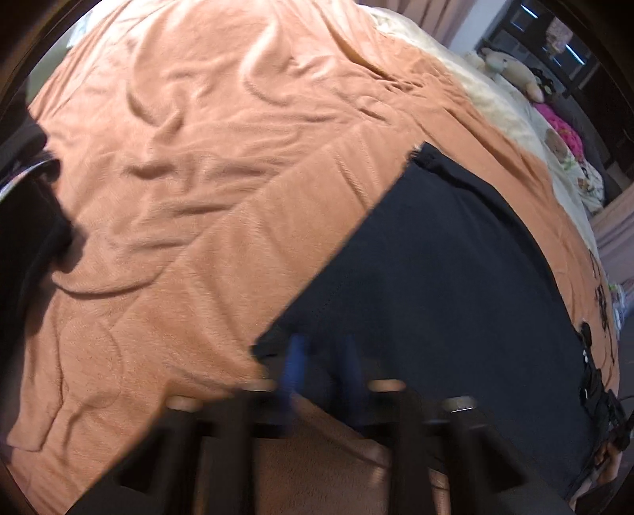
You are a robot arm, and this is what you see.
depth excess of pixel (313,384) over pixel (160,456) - 6 centimetres.
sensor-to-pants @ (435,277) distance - 14 centimetres.
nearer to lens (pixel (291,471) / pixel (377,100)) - Pixel (291,471).
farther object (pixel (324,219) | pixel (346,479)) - Pixel (324,219).
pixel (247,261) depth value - 13 centimetres.
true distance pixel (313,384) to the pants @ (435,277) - 10 centimetres.
